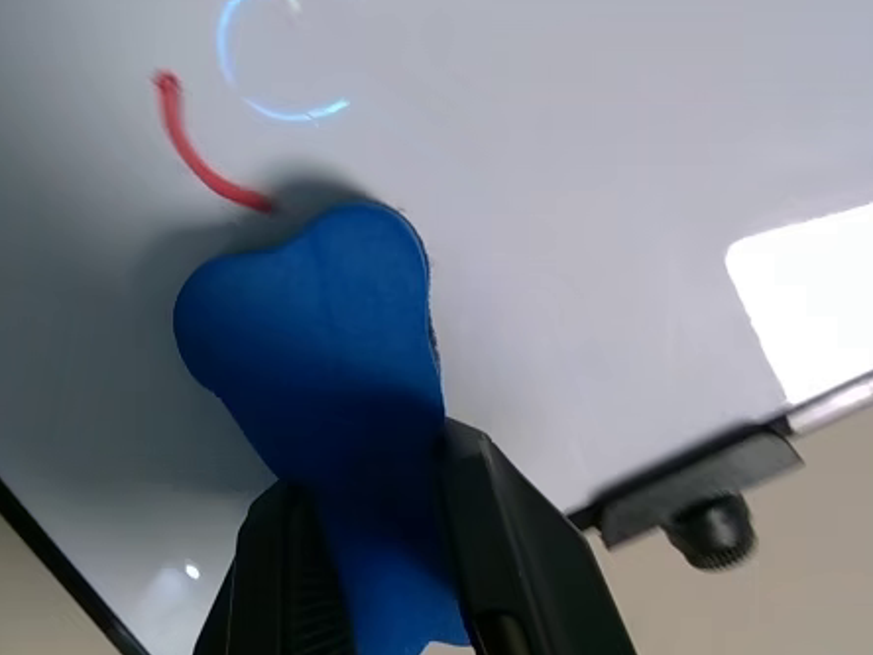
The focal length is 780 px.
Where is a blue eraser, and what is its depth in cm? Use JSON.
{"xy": [307, 331], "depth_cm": 12.1}
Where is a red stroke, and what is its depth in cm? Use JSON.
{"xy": [166, 85], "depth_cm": 12.7}
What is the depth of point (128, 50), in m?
0.124
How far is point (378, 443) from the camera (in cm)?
12.6
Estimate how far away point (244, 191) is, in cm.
13.5
